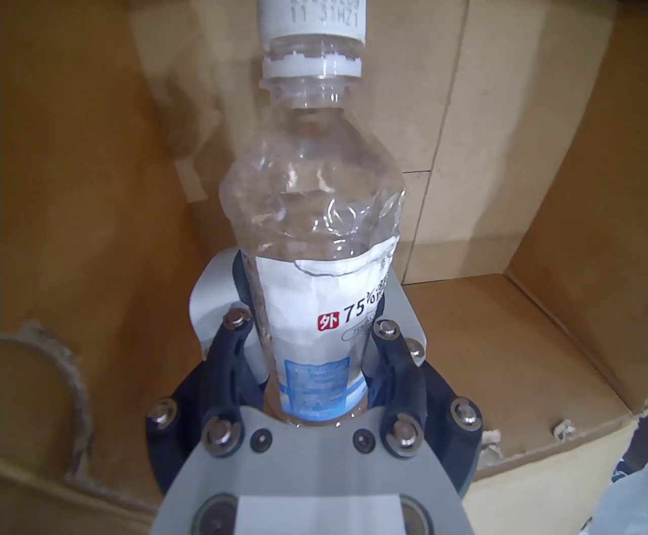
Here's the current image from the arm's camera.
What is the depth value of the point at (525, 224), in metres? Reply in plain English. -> Roughly 0.212 metres.
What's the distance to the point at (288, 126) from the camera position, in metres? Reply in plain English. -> 0.067 metres or so.
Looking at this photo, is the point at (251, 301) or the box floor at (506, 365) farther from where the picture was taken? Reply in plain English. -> That's the box floor at (506, 365).
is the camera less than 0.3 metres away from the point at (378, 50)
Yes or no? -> Yes
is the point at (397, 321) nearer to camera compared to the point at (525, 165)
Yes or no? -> Yes
